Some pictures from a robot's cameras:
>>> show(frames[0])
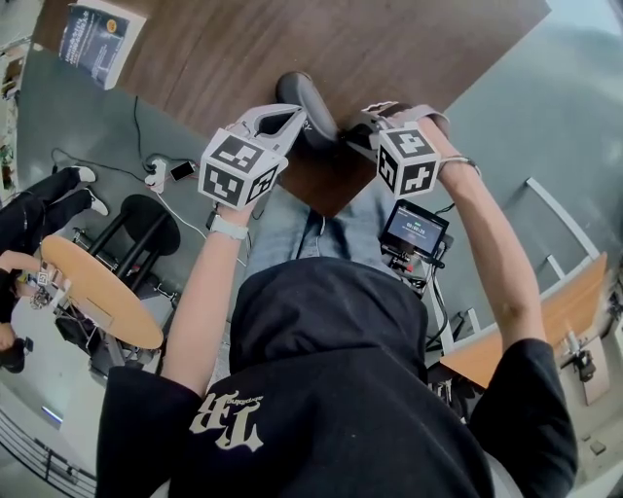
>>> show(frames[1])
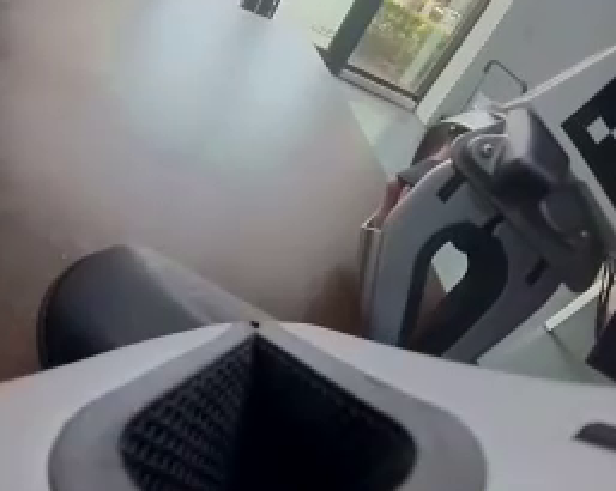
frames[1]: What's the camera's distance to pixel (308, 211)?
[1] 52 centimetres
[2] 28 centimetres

2

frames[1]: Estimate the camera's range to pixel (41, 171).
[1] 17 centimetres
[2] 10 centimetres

1

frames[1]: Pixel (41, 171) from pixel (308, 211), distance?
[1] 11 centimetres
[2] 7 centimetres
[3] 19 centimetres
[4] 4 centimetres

3

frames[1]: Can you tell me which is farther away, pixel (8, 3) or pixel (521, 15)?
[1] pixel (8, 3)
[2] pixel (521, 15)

2

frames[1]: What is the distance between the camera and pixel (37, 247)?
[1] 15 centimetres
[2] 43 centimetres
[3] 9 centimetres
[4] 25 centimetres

1

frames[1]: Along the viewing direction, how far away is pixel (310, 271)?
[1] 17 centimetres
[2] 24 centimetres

2

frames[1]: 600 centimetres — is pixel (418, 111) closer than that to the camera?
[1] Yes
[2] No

1

